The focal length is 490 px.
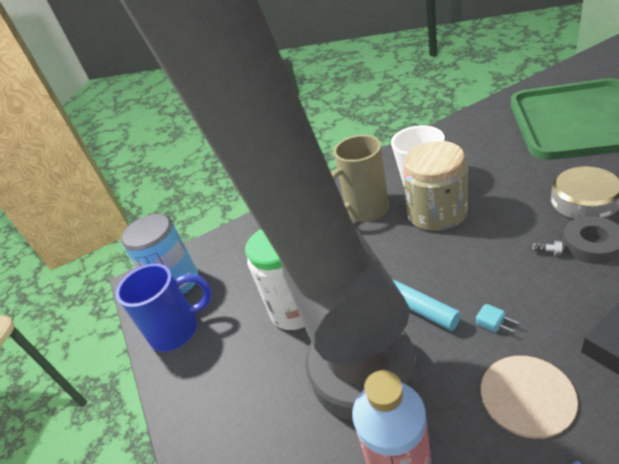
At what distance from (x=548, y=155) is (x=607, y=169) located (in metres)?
0.08

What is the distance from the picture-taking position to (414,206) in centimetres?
69.8

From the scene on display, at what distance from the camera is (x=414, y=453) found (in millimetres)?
418

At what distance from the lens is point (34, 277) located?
2.35m

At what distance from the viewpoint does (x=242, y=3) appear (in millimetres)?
273

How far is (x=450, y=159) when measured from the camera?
66.0 cm

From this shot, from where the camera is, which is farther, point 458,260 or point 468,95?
point 468,95

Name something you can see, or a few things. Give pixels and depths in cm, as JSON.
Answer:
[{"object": "plug", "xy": [494, 319], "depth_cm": 56.4}, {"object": "coaster", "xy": [529, 396], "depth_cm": 50.1}, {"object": "bolt", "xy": [549, 247], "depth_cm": 62.8}]

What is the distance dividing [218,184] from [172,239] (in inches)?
78.20

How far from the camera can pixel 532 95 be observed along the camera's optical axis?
91.9cm

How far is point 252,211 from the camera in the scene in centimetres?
37.3

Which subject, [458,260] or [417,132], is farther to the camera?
[417,132]

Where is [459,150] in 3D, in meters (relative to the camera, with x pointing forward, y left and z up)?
(0.671, -0.205, 0.111)

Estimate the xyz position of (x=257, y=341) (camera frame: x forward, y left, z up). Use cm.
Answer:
(63.3, 6.6, -14.1)

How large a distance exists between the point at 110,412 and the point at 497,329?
1523mm

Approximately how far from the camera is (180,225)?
2414 mm

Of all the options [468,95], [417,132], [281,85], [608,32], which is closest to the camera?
[281,85]

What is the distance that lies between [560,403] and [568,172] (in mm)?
347
